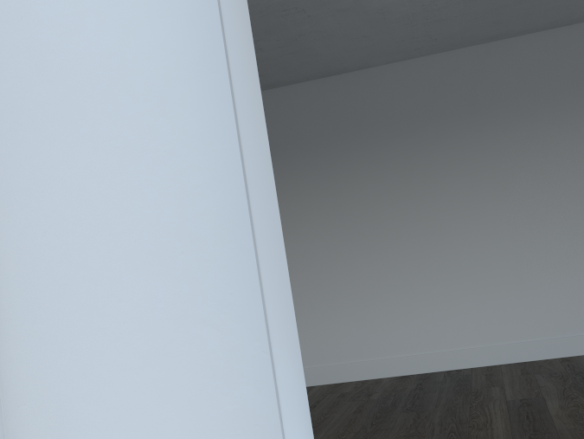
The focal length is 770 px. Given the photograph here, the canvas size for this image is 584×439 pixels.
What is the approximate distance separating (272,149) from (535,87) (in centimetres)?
279

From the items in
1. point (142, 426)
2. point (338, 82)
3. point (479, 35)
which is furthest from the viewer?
point (338, 82)

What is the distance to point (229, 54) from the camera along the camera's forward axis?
2.34 m

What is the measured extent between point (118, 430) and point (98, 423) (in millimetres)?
85

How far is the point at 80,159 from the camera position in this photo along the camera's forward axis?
2805 millimetres

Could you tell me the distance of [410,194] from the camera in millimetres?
7980

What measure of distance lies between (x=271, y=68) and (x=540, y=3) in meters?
2.55

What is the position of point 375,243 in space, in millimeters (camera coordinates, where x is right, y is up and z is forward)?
(877, -252, 8050)

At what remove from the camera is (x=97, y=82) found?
2.80m

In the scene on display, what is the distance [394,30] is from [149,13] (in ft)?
14.8

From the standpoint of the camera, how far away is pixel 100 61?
280 centimetres

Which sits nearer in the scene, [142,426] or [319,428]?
[142,426]

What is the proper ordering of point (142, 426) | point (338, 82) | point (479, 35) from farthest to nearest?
point (338, 82) > point (479, 35) > point (142, 426)

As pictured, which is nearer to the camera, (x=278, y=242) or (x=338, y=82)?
(x=278, y=242)

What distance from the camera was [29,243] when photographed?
9.34ft

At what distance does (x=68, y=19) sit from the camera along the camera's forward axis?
9.30 ft

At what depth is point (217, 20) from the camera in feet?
8.84

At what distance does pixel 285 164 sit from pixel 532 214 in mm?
2605

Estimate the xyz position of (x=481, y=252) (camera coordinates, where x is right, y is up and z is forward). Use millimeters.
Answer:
(1912, -331, 7793)

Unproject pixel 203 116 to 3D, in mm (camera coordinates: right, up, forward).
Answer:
(-312, 364, 2696)

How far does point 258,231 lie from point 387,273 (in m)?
5.81

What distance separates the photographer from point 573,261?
759cm
